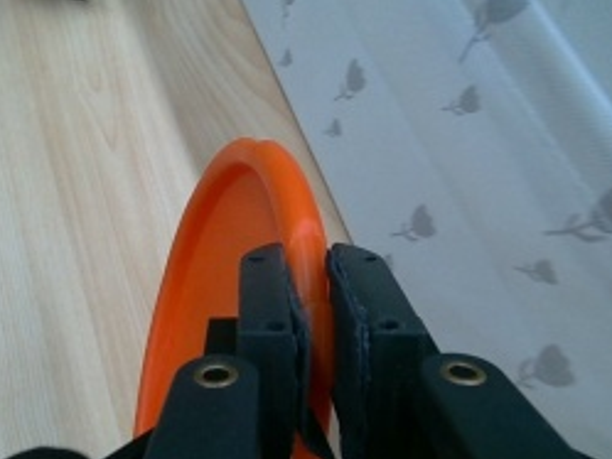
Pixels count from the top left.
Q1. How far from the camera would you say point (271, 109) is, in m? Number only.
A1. 0.406

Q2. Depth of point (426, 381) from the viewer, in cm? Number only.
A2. 7.3

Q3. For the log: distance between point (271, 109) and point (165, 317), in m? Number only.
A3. 0.216

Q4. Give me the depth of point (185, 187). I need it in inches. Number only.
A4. 14.0

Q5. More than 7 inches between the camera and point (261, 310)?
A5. no

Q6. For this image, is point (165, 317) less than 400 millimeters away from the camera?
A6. yes

